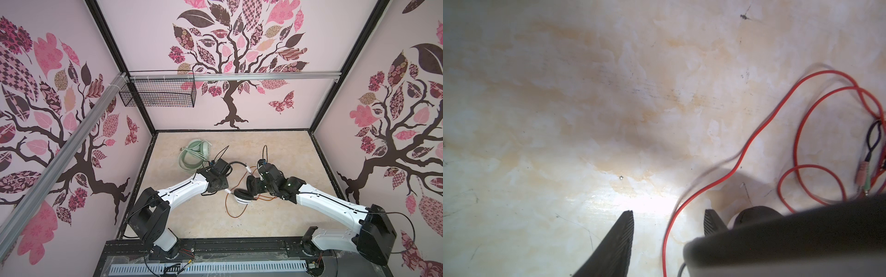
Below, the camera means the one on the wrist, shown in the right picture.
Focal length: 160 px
**Question:** Has the spot at [529, 180] got more than 300mm of space between it and the camera? Return JSON.
**Answer:** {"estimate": false}

**Question:** Has the spot at [524, 221] got more than 60mm of space between it and the camera? Return JSON.
**Answer:** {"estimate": true}

**Question:** Has the spot at [632, 194] got more than 130mm of space between it and the camera? Return JSON.
**Answer:** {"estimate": true}

**Question:** Has the spot at [575, 78] got more than 60mm of space between it and the camera? Return JSON.
**Answer:** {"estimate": true}

